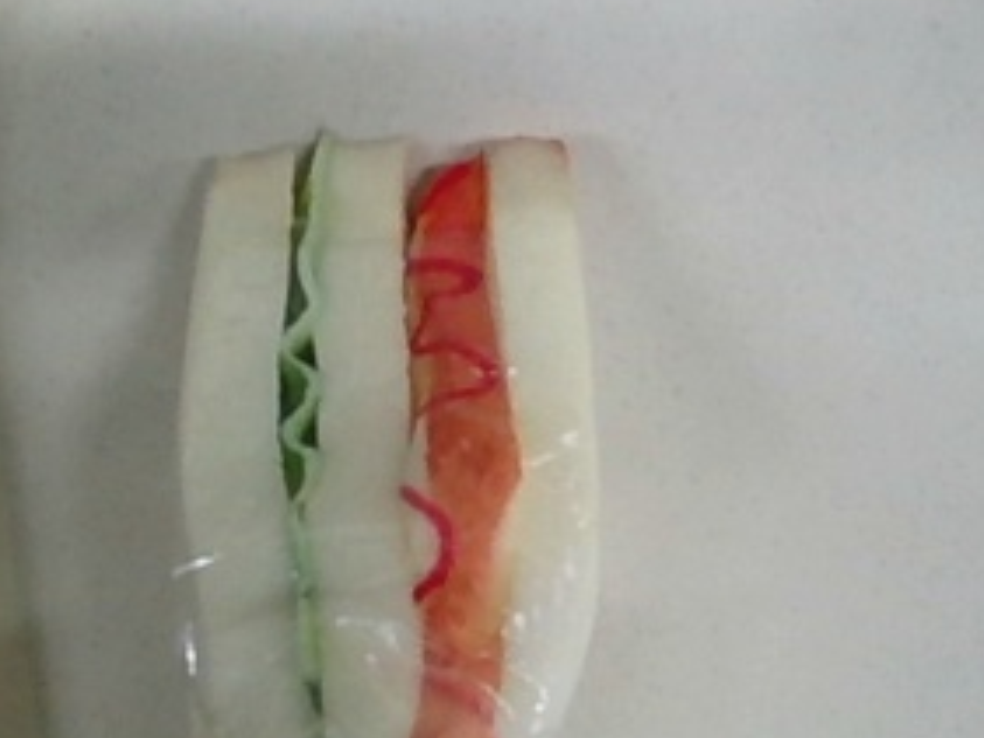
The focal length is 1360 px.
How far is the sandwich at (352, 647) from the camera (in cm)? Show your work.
Real size ≈ 4.1 cm
Endpoints: (190, 647), (586, 647)
Size in the image = 586 − 190 = 396 px
Depth = focal length × real size / size in the image = 1360 × 4.1 / 396 = 14.1 cm
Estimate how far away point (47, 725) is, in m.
0.210
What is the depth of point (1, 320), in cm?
19.2
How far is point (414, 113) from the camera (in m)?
0.194
